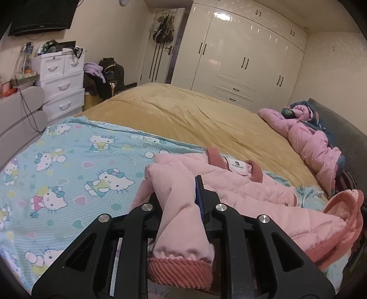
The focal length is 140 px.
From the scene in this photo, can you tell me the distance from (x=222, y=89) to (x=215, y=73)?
0.311m

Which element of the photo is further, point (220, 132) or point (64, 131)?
point (220, 132)

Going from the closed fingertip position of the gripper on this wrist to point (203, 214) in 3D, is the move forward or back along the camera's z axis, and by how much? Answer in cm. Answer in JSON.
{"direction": "back", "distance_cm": 5.4}

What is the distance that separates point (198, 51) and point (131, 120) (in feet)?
7.067

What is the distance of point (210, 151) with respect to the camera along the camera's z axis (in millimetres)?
469

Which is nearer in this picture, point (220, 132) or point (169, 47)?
point (220, 132)

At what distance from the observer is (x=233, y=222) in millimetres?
66

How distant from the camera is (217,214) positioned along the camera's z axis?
0.075m

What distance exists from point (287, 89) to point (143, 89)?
2687 mm

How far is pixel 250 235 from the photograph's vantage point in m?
0.064

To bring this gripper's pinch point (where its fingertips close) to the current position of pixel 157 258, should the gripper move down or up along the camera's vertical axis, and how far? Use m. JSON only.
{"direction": "down", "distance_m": 0.024}

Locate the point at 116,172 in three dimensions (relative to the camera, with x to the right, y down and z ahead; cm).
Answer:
(-18.6, 7.2, 36.1)

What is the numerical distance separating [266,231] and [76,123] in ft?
2.148

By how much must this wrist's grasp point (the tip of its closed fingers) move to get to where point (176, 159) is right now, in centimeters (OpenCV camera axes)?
(-1.8, -0.1, 24.3)

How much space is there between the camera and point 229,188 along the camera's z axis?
0.321 m

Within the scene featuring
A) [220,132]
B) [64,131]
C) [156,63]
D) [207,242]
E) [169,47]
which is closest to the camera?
[207,242]

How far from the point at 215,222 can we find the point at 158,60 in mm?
3131

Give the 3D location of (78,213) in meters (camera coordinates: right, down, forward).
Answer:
(-0.230, 0.147, 0.219)

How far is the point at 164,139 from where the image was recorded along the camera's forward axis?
546 mm

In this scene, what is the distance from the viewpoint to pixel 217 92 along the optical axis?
240.1 centimetres

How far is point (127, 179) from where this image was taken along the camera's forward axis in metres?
0.355

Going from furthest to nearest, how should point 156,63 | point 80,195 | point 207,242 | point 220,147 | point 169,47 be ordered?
point 156,63
point 169,47
point 220,147
point 80,195
point 207,242

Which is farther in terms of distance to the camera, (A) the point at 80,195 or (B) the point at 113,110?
(B) the point at 113,110

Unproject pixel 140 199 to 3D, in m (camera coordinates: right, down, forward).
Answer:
(-0.041, 0.051, 0.125)

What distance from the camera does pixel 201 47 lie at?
1.998 meters

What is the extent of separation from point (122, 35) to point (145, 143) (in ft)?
8.038

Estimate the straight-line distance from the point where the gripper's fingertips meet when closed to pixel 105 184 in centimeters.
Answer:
27.7
